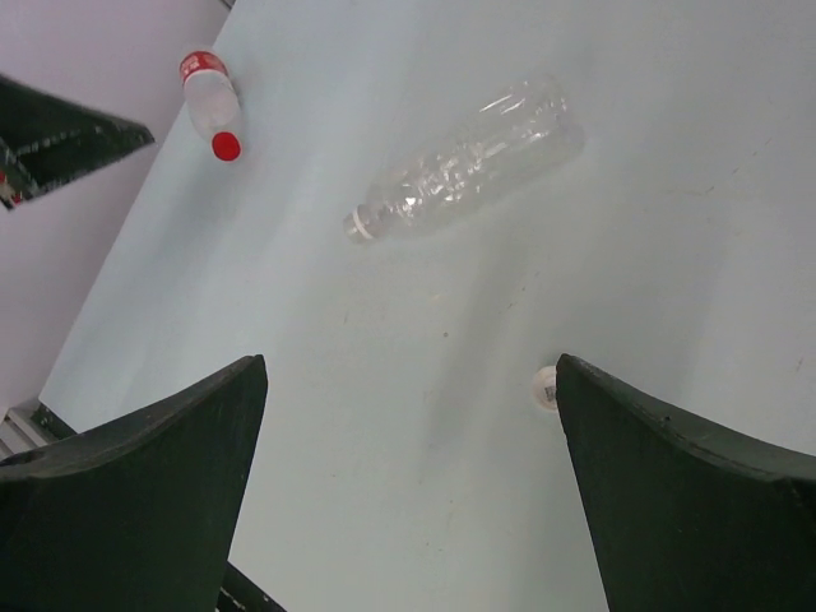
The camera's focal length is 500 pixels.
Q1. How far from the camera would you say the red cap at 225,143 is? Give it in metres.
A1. 0.595 metres

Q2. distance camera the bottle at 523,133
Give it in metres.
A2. 0.428 metres

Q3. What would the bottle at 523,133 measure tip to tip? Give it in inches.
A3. 9.0 inches

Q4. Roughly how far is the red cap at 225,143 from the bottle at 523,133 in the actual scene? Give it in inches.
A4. 14.3 inches

